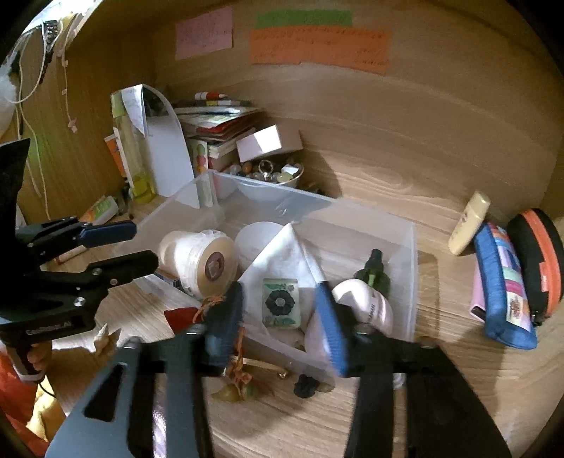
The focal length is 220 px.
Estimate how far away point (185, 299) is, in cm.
13.5
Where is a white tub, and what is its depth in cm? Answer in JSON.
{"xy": [197, 261], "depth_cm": 16.9}
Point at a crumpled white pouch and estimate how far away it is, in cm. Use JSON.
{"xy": [282, 261], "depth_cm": 16.2}
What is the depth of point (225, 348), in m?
0.07
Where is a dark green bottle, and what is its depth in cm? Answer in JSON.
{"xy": [374, 271], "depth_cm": 20.4}
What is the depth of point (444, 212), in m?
0.27
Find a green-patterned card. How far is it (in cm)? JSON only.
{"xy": [281, 307], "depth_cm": 14.0}
